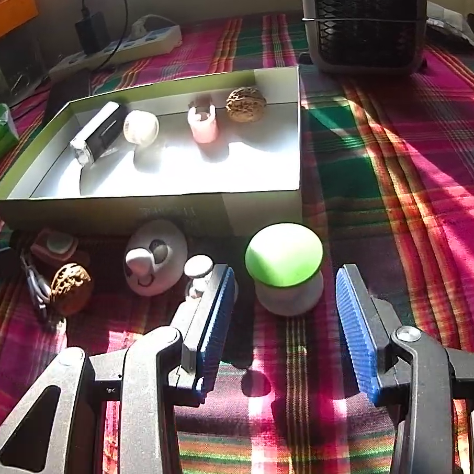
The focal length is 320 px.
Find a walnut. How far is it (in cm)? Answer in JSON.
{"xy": [245, 102], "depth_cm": 24.3}
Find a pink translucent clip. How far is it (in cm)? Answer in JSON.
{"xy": [201, 121], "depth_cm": 24.5}
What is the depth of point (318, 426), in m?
0.106
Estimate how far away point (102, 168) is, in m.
0.242
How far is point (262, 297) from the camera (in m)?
0.140
